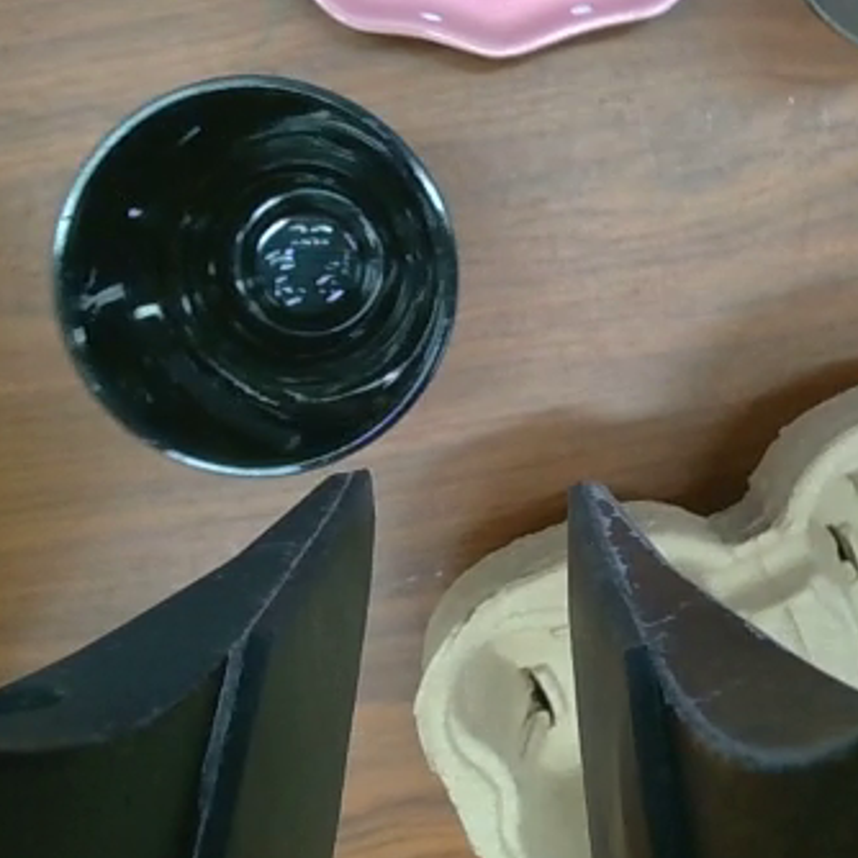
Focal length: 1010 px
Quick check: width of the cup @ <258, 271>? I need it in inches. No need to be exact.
4 inches
